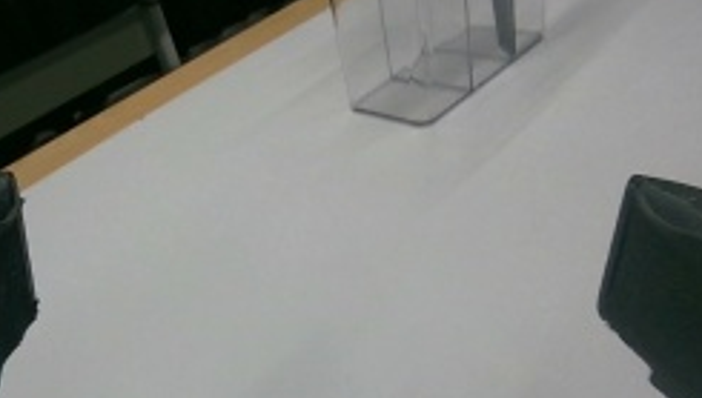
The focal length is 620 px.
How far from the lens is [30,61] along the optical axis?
5.251 ft

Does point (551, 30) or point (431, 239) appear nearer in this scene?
point (431, 239)

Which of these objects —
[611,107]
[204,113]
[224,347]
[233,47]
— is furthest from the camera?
[233,47]

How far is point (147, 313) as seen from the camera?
0.256m

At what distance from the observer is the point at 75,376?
23.1 centimetres

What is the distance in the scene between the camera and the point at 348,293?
24.8 centimetres

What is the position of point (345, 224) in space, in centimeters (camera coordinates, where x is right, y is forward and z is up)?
(-0.4, 28.7, -1.2)

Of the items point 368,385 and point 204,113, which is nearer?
point 368,385

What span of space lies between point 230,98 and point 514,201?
22.5 cm

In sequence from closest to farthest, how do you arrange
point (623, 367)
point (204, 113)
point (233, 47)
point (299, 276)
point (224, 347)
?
1. point (623, 367)
2. point (224, 347)
3. point (299, 276)
4. point (204, 113)
5. point (233, 47)

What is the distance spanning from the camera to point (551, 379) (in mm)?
201

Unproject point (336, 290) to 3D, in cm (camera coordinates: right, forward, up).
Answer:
(-0.6, 25.1, -3.7)

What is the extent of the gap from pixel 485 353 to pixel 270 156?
0.597 feet

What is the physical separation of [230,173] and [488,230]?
5.84 inches

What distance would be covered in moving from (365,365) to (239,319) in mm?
58

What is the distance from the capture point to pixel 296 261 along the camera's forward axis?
27.0 cm

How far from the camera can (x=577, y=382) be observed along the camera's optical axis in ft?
0.653

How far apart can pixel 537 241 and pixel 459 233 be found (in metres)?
0.031

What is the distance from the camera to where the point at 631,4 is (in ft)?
1.418

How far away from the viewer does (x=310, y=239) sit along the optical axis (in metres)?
0.282

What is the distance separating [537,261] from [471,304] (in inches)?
1.33

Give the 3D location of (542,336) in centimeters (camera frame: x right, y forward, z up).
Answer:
(6.3, 21.6, -4.6)

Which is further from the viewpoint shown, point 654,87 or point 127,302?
point 654,87
